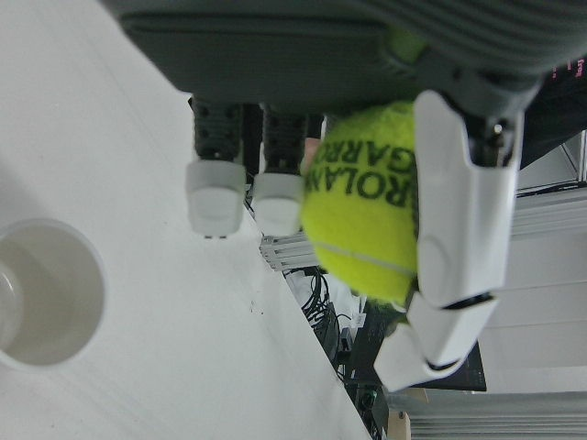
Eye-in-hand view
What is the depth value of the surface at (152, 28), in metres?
0.081 metres

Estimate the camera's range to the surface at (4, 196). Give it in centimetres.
33.3 centimetres

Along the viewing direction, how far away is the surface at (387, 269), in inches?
4.3 inches

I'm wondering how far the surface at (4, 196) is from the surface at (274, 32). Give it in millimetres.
339 millimetres

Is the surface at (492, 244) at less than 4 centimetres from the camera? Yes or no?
no

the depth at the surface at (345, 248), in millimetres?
113 millimetres

